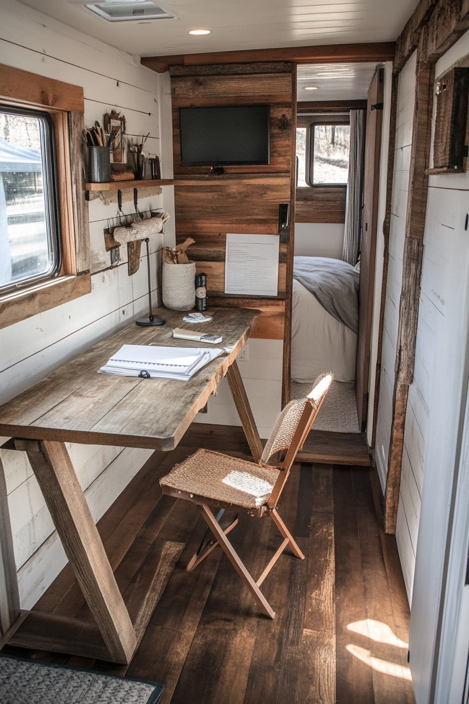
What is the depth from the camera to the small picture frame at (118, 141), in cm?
270.5
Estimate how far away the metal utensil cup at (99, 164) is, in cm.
241.0
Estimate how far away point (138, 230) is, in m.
2.873
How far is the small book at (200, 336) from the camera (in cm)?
265.8
